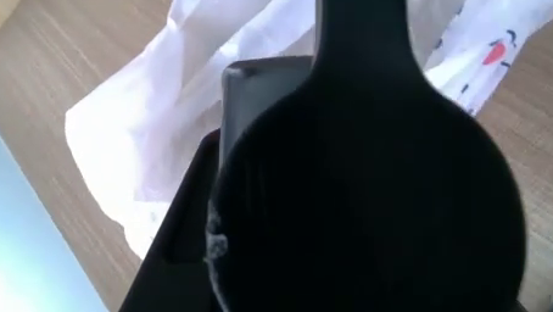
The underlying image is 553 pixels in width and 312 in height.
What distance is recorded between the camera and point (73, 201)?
352mm

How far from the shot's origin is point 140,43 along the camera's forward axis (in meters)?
0.374

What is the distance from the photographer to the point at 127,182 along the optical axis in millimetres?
250

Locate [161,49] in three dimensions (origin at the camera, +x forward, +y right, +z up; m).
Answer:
(0.314, -0.091, 0.085)

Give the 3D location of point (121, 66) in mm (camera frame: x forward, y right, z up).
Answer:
(375, -148, 86)

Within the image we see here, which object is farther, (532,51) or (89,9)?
(89,9)

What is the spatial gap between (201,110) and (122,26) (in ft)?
0.526

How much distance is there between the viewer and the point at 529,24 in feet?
0.598

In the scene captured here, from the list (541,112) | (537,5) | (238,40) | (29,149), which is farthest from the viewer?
(29,149)

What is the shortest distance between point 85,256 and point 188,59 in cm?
18.8

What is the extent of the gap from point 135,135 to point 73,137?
41 mm

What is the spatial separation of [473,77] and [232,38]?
0.584 feet

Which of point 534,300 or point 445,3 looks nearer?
point 534,300

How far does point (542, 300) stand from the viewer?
214mm

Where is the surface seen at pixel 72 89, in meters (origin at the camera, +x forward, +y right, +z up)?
(0.392, -0.205, 0.068)

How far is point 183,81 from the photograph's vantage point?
12.12 inches

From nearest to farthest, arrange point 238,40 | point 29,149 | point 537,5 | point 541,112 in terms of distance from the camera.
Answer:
1. point 537,5
2. point 541,112
3. point 238,40
4. point 29,149

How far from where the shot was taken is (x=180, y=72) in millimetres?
310

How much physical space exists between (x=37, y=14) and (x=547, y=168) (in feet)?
1.681

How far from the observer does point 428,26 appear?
0.868 ft

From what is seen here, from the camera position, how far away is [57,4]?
0.438 m

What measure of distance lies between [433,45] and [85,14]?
351mm
